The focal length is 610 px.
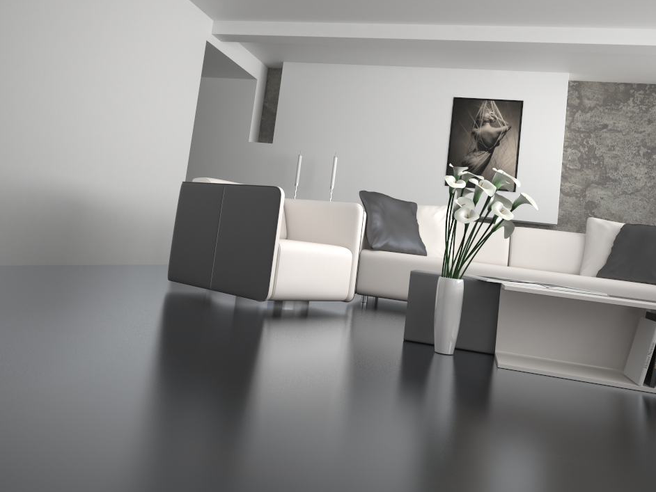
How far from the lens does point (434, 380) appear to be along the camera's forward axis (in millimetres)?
2051

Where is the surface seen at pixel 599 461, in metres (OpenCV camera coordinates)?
(0.59, 0.46, 1.40)

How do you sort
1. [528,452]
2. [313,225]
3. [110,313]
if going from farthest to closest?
[313,225]
[110,313]
[528,452]

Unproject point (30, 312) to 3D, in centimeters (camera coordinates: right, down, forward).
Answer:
(-111, 25, 234)

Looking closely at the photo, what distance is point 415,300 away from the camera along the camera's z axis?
284cm

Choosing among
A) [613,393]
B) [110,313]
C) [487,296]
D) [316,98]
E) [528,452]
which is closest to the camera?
[528,452]

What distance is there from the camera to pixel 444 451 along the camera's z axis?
133 centimetres

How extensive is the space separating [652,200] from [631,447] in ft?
18.6

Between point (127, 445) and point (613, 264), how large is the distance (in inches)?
158

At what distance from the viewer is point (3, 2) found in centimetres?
354

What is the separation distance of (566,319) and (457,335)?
1.51 ft

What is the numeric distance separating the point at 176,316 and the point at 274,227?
77 cm

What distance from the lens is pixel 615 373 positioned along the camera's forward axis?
2.57m

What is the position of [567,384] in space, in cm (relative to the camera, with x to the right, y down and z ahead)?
(86, 49, 228)

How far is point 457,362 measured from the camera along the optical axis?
8.00 feet

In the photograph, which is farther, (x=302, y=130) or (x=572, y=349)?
(x=302, y=130)

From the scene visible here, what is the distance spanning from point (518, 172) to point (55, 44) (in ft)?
15.3

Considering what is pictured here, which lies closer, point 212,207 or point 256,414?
point 256,414

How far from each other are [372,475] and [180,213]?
9.35 feet

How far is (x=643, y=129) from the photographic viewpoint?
6473mm

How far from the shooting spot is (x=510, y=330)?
2711mm

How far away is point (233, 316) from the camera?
9.57 feet

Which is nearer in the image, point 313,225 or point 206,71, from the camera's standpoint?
point 313,225
